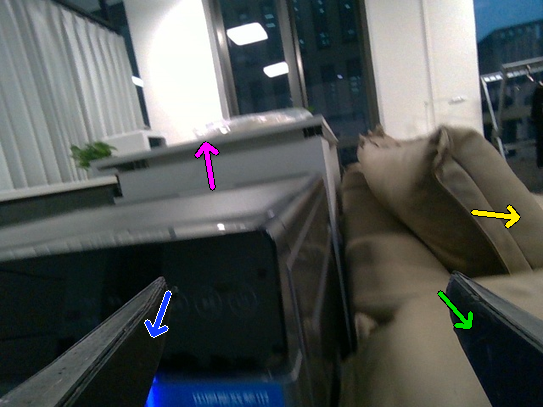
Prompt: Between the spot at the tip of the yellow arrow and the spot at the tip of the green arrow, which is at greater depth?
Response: The spot at the tip of the yellow arrow.

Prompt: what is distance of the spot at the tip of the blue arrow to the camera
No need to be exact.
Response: 0.09 metres.

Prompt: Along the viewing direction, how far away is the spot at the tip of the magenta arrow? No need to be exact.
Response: 0.82 metres.

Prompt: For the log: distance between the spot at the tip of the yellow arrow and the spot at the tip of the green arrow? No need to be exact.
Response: 0.48 metres.

